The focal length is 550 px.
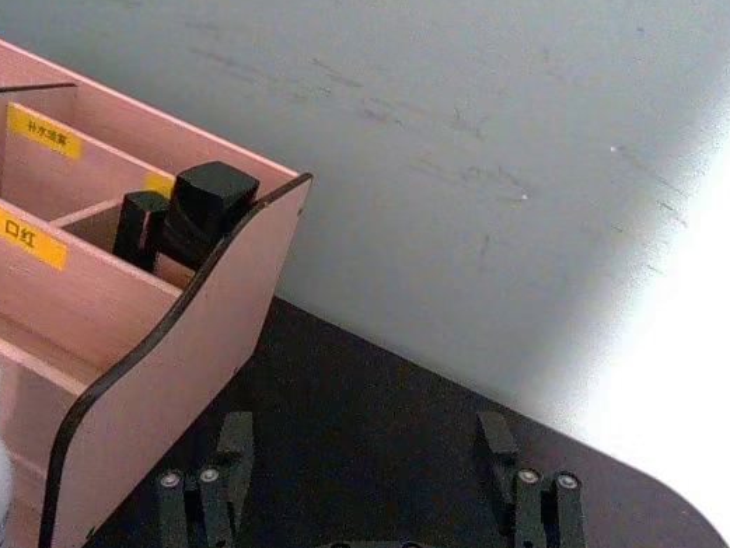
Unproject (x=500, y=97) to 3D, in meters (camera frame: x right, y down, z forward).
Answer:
(0.091, -0.119, 0.370)

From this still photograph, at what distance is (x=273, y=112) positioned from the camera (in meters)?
0.412

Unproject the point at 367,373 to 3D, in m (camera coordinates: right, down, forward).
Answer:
(0.002, 0.073, 0.412)

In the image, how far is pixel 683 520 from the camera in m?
0.405

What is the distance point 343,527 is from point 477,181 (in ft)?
0.795

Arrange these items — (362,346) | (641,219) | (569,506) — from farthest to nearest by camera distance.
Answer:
(362,346)
(641,219)
(569,506)

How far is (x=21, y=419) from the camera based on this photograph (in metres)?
0.202

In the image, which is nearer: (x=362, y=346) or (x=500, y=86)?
(x=500, y=86)

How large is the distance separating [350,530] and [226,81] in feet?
1.053

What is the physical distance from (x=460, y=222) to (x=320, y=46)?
0.162 meters

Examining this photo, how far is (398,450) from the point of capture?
35.7cm

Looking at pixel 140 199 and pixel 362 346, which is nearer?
pixel 140 199

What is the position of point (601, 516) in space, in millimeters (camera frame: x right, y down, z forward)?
(157, 161, 377)

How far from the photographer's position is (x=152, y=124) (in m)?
0.330

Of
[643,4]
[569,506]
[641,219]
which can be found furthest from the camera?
[641,219]

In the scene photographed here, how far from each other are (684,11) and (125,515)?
40.8cm

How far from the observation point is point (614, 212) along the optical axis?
0.382 metres

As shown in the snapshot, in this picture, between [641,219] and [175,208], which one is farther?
[641,219]

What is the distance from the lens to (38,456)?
0.678 feet

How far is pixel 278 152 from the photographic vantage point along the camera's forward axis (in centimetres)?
42.4

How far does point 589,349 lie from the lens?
16.75 inches

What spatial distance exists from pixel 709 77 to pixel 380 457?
0.307 m
